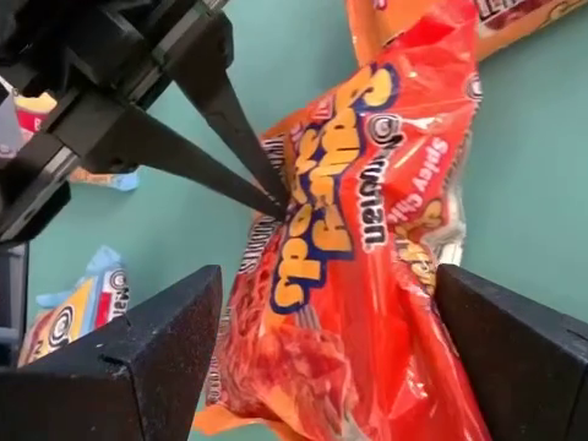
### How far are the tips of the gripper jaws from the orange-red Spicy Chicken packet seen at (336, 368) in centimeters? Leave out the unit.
2.0

